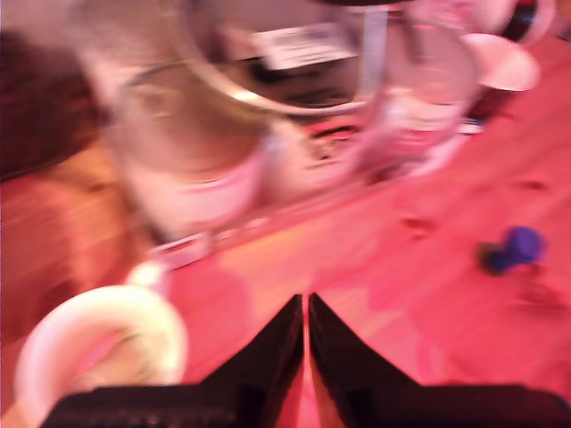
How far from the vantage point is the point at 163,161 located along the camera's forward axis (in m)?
0.245

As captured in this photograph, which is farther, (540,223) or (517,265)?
(540,223)

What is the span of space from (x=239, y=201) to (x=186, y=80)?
90mm

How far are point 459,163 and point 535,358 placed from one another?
8.15 inches

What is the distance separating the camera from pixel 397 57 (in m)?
0.325

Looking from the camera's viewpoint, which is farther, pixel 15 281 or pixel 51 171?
pixel 51 171

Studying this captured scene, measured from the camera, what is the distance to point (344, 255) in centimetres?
36.8

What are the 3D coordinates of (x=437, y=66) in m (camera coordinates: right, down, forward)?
(0.121, -0.123, 0.329)

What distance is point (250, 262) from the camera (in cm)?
35.0

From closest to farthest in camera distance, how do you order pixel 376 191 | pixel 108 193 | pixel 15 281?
pixel 15 281, pixel 108 193, pixel 376 191

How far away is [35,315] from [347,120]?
0.271m

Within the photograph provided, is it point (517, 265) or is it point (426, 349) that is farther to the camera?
point (517, 265)

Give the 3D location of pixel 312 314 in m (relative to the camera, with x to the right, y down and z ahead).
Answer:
(0.007, 0.027, 0.112)

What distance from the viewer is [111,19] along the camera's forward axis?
0.290m

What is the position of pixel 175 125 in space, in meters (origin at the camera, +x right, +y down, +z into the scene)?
(-0.072, -0.059, 0.257)

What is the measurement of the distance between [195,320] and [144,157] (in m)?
0.140

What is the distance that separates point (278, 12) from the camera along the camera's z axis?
0.325 m

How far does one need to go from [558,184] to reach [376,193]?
22.0 centimetres

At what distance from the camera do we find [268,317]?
330mm

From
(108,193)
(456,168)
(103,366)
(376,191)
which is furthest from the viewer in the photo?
(456,168)

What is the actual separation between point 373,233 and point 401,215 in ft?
0.127

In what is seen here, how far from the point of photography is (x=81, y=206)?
0.348m

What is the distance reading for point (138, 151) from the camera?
247 mm
